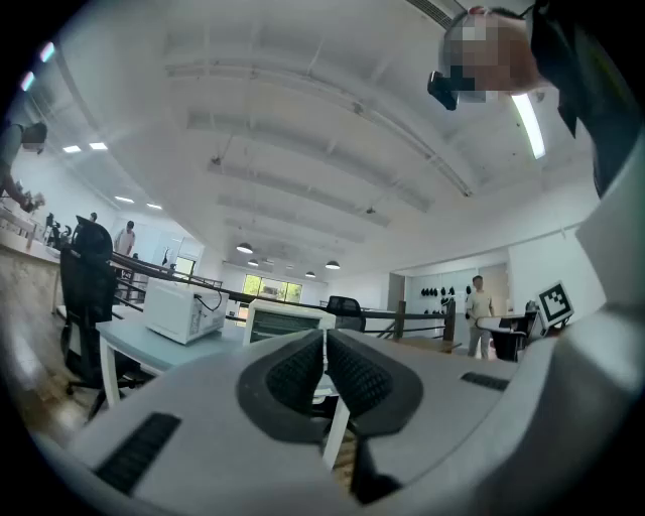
The front-to-back separation from the point at 355,317 back to the point at 356,158 is 1.20 m.
Measured from the camera, the point at 350,309 is 1.38 m away.
Relative to the camera, the point at 305,131 sits at a depth of 2.13 m.
The point at 192,297 lies at roughly 0.52 m from the camera.
